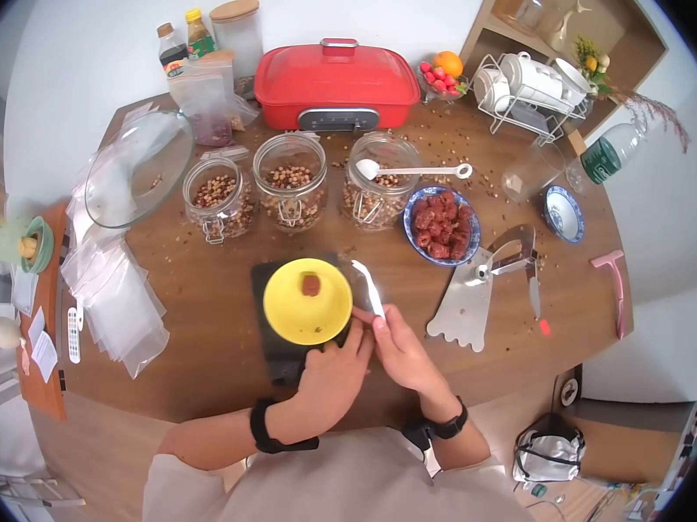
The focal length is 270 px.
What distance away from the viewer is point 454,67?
0.477 m

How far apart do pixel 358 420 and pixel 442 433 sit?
0.521 ft

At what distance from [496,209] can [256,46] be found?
626 mm

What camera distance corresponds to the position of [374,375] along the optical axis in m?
0.439

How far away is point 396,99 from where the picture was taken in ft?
1.430

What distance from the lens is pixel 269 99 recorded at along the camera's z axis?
412 millimetres

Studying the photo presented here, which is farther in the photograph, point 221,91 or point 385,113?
point 385,113

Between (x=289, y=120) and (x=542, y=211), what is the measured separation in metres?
0.602

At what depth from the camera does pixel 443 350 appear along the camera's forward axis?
16.72 inches

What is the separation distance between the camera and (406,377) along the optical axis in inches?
12.33

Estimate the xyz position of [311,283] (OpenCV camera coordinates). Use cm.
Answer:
(-5.4, 3.3, 39.4)

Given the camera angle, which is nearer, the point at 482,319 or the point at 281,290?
the point at 281,290

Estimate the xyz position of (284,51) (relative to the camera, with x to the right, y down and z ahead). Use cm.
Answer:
(-12.1, -41.5, 39.7)

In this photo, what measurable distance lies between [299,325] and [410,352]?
167mm

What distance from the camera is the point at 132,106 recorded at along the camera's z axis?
0.507 meters

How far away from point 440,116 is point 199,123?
550mm

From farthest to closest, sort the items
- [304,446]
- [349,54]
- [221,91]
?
1. [349,54]
2. [221,91]
3. [304,446]

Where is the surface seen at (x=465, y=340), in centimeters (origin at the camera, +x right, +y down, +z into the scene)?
(20.8, 14.0, 42.8)

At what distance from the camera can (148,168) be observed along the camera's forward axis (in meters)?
0.441

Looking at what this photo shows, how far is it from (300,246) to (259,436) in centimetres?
30.2

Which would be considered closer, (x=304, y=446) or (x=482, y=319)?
(x=304, y=446)

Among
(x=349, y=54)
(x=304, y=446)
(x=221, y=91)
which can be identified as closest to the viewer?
(x=304, y=446)

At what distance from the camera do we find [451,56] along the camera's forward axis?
1.525ft
